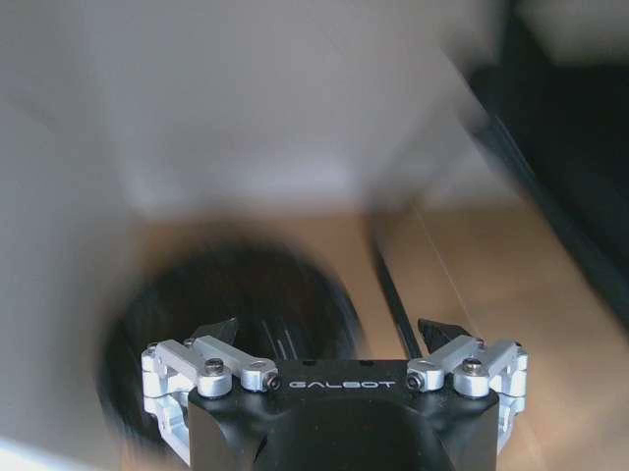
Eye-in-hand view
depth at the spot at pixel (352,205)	92.9 centimetres
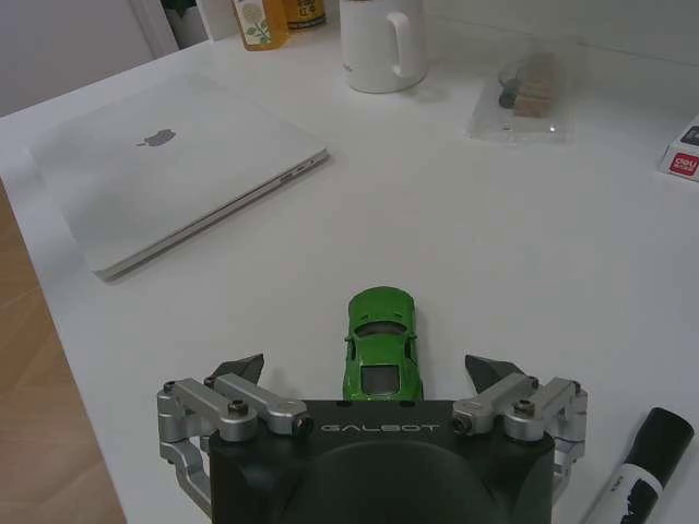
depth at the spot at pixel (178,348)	24.3 centimetres
